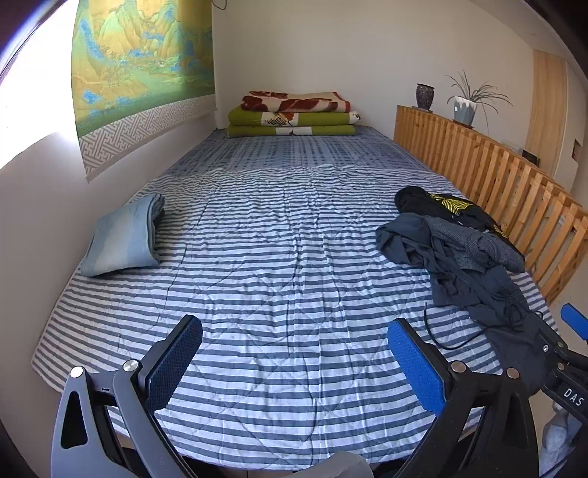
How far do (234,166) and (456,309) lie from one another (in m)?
0.970

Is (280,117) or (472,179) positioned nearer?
(472,179)

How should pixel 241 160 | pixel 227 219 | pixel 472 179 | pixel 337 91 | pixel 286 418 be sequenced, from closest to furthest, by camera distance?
pixel 286 418
pixel 227 219
pixel 472 179
pixel 241 160
pixel 337 91

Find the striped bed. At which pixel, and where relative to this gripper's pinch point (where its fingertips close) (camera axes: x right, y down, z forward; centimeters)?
[276, 257], offset (-4.1, -1.9, 35.6)

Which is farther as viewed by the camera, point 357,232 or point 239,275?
point 357,232

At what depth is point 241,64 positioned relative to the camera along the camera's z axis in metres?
1.325

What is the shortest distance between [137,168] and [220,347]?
872 millimetres

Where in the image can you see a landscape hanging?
(140, 66)

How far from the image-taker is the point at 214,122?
5.223 ft

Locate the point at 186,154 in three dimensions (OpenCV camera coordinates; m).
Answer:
(-0.667, -0.587, 1.185)

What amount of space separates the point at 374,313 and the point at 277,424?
246 millimetres

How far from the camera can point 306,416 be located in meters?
0.247

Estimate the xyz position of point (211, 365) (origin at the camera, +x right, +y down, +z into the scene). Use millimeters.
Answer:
(-132, 180, 306)

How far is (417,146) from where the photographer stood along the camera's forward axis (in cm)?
107.4

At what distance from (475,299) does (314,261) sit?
1.180 feet

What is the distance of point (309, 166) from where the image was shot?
3.007 feet

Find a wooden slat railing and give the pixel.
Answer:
(488, 180)

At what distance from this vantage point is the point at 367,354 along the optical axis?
31.4 centimetres

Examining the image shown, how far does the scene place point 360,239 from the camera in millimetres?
522

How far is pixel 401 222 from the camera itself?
486 millimetres
